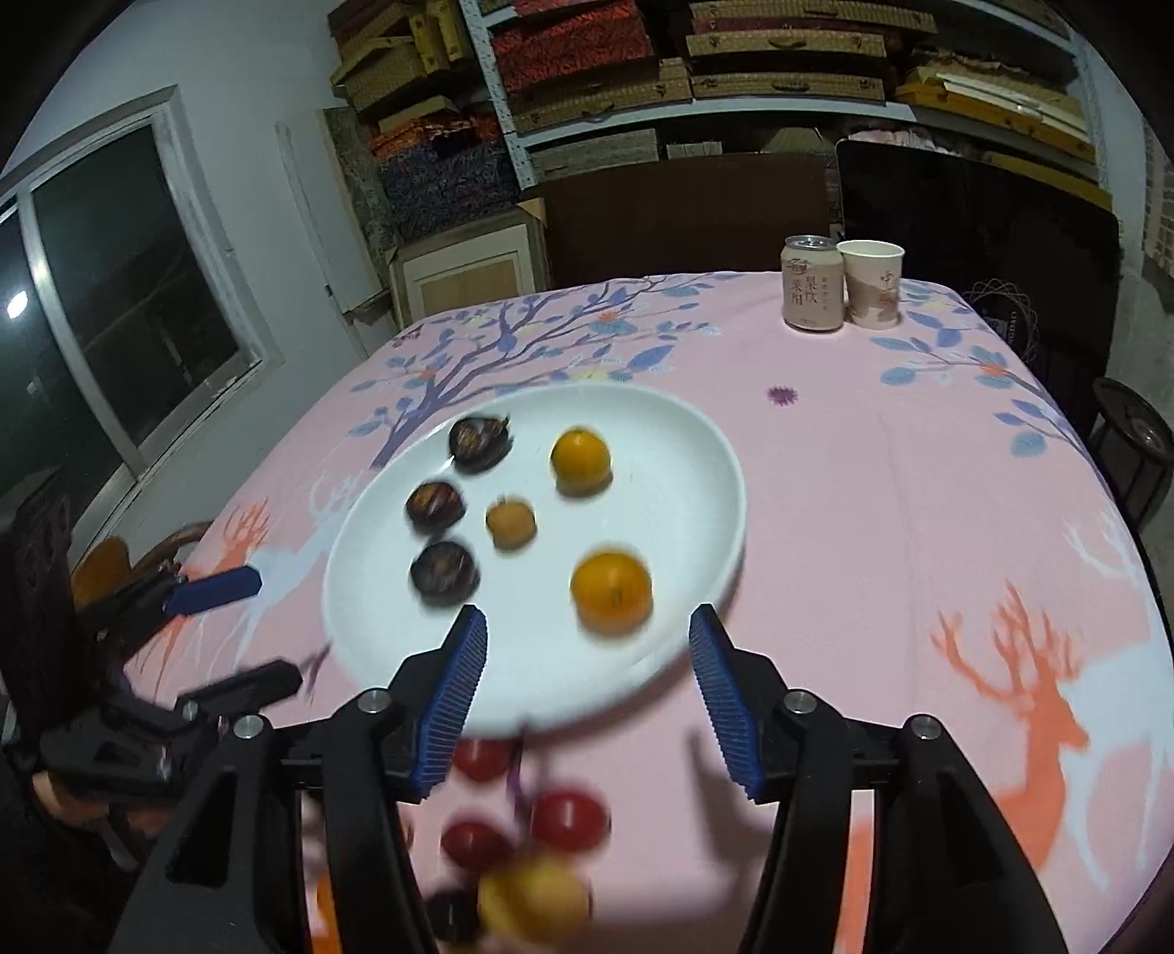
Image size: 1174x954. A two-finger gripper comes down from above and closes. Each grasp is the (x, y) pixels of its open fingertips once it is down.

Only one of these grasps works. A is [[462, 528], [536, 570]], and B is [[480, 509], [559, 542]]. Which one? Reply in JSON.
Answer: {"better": "B", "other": "slips"}

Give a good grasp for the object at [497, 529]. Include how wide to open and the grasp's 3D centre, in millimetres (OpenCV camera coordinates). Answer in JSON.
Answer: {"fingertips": [[478, 539], [549, 514]], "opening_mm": 47, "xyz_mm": [-47, 16, 274]}

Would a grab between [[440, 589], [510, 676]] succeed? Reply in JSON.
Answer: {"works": false, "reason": "finger_hits_object"}

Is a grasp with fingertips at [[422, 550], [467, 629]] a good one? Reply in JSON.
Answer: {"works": true}

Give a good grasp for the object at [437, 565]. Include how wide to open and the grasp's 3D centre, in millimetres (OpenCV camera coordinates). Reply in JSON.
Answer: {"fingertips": [[407, 611], [490, 550]], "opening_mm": 62, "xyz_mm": [-82, 47, 253]}

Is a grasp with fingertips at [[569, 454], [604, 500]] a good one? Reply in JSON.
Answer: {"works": true}

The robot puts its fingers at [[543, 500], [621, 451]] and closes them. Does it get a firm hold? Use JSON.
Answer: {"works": true}

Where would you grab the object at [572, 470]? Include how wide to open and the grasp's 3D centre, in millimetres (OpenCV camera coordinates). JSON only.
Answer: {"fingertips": [[536, 498], [631, 454]], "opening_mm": 67, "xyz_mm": [-3, -16, 287]}

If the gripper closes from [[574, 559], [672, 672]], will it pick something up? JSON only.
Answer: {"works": false, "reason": "blocked"}

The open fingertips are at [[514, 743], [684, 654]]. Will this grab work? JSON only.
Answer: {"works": false, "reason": "misses"}

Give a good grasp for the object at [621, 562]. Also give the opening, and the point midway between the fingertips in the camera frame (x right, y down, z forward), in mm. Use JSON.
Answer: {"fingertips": [[539, 649], [693, 572]], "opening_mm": 84, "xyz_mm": [13, 53, 211]}

